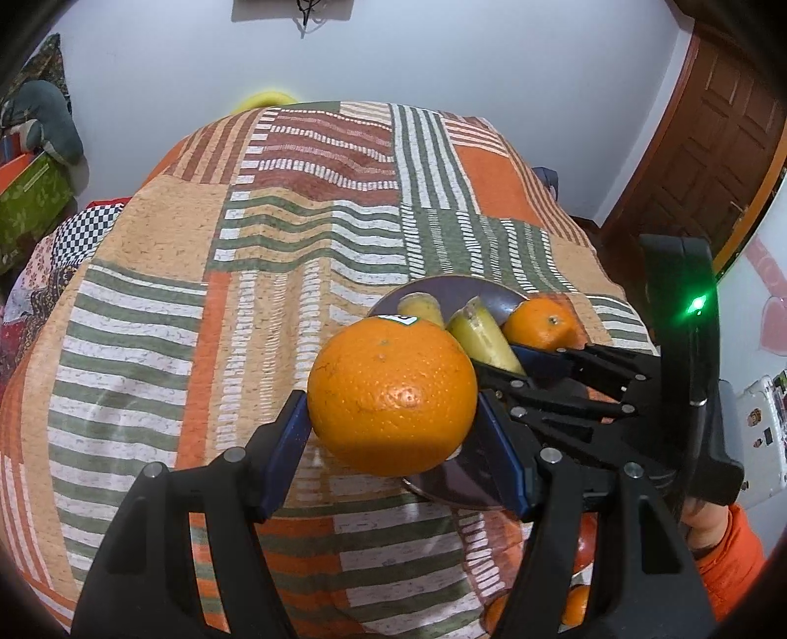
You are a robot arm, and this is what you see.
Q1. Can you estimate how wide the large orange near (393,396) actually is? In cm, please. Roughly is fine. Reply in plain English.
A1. Side to side, the width of the large orange near (393,396) is about 6 centimeters.

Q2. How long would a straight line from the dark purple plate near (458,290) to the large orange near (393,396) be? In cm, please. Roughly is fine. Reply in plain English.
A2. The dark purple plate near (458,290) and the large orange near (393,396) sit about 18 centimeters from each other.

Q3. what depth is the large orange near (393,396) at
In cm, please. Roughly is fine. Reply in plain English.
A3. The large orange near (393,396) lies at roughly 9 centimeters from the camera.

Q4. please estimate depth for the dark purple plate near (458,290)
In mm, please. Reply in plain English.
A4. In this image, the depth of the dark purple plate near (458,290) is roughly 261 millimeters.

